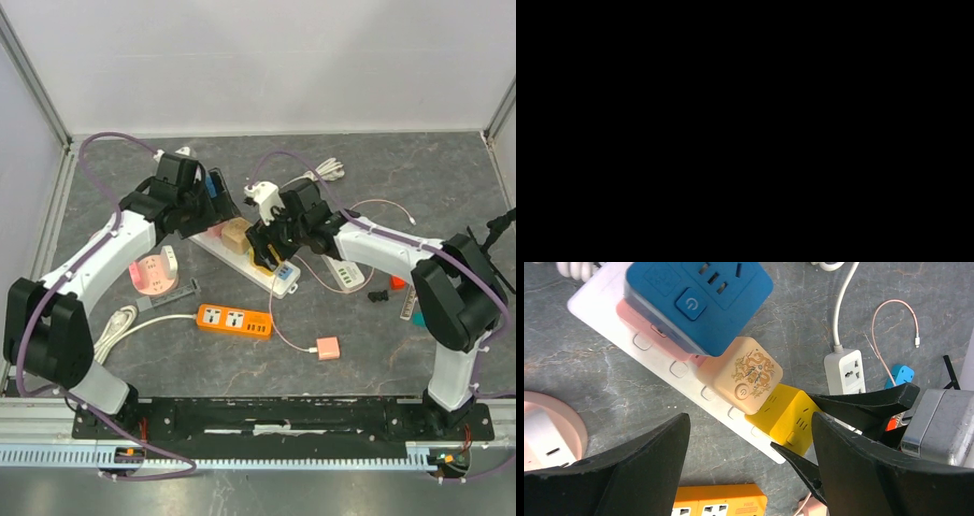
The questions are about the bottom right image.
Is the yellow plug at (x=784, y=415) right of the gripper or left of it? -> Right
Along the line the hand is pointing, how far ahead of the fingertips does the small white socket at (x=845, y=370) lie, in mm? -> 159 mm
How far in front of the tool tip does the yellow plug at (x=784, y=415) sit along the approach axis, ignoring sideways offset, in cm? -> 5 cm
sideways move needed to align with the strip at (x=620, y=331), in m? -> Left: 0.12 m
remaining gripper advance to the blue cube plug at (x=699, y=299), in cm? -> 3 cm
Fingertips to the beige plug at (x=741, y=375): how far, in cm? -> 6 cm
